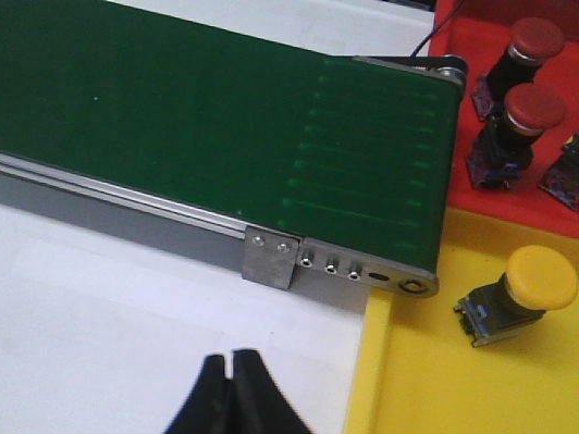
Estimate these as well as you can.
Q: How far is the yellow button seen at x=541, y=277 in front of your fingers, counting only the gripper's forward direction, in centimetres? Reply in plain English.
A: About 17.1 cm, forward only.
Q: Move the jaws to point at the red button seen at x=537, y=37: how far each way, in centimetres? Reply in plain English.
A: Just 21.4 cm right and 7.7 cm up.
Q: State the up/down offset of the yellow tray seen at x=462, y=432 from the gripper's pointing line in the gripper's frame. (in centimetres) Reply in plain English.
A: Looks like 14.8 cm down.
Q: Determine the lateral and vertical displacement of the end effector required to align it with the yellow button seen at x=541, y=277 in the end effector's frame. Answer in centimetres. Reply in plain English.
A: Move the gripper 16.5 cm right and 4.6 cm down.
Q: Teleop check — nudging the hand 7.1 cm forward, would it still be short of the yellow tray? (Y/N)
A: Y.
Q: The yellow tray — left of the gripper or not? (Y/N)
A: N.
